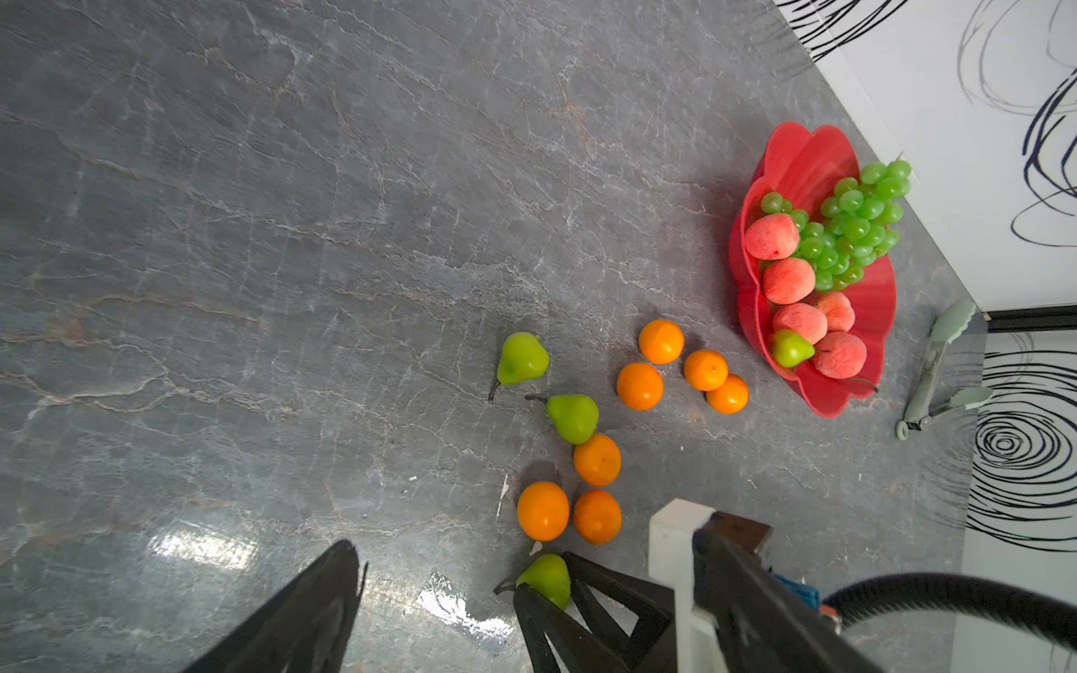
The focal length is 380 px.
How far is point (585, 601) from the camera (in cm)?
24.9
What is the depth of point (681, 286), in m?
0.33
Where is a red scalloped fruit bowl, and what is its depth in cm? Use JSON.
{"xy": [809, 160], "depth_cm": 37.4}
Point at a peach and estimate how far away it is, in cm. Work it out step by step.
Pixel: (787, 276)
Edges: (789, 258), (789, 303)
Apparent size = 303 - 258 = 45 px
Physical size ≈ 3.9 cm
Distance from the camera = focal length · physical size / apparent size = 380 · 3.9 / 45 = 32.9 cm
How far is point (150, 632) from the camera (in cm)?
16.8
